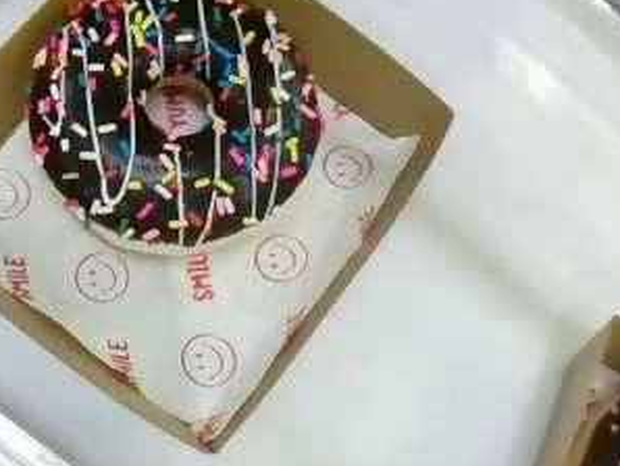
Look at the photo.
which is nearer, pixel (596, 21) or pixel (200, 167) pixel (200, 167)
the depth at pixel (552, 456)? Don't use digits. twenty-five centimetres
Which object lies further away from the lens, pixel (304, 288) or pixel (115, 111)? pixel (304, 288)
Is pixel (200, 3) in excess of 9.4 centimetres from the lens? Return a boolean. true
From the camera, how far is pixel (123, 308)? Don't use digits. twenty-four centimetres
